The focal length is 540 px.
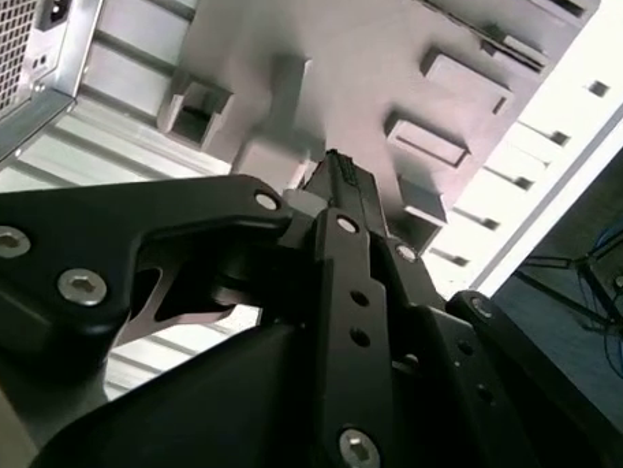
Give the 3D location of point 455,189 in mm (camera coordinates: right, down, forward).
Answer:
(104, -32, 392)

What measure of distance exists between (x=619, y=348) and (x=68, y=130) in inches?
64.75

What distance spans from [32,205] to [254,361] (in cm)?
4.3

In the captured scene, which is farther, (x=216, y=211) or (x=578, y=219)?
(x=578, y=219)

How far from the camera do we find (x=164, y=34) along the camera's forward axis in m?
0.34

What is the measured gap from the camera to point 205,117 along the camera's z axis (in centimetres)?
35.6

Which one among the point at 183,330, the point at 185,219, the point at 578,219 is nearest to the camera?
the point at 185,219

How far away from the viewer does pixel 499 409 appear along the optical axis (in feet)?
0.28

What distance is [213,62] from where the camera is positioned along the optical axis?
34.7cm

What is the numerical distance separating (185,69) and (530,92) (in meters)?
0.23

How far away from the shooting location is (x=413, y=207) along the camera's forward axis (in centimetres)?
35.7

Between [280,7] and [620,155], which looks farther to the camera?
[620,155]

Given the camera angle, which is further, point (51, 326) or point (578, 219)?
point (578, 219)

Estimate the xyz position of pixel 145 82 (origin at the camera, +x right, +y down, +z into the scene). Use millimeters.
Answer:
(-112, -102, 362)

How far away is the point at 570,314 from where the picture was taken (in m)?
1.49

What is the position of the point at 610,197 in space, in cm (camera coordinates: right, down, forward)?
(71.5, -8.7, 129.6)

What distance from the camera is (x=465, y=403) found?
0.08m

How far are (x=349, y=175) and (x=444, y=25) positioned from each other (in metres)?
0.22

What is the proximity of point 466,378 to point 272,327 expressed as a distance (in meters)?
0.03

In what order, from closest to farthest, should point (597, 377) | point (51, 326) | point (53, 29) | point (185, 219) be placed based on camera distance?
1. point (51, 326)
2. point (185, 219)
3. point (53, 29)
4. point (597, 377)

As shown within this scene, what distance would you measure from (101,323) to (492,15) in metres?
0.32

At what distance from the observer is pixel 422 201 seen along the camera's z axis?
1.221 ft

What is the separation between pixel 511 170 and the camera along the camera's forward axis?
1.283 feet
